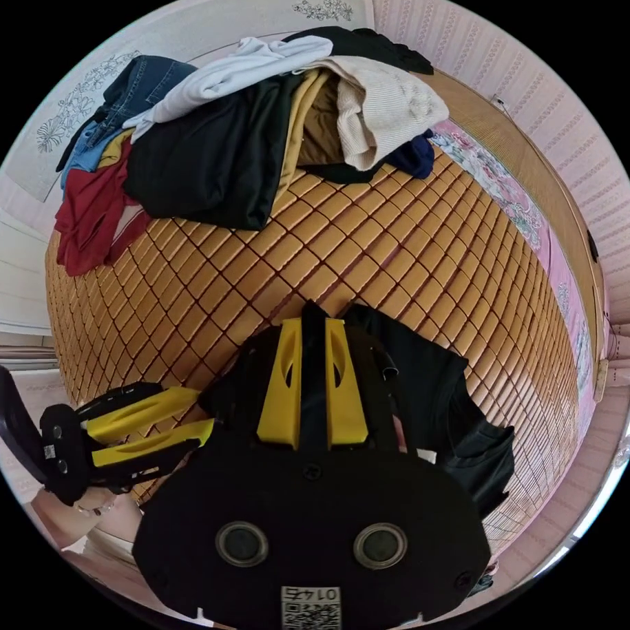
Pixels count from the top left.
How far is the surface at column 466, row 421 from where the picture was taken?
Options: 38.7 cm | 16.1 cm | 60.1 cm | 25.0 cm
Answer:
16.1 cm
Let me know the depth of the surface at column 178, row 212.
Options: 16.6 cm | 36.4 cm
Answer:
16.6 cm
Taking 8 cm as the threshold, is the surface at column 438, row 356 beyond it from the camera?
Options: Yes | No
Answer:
Yes
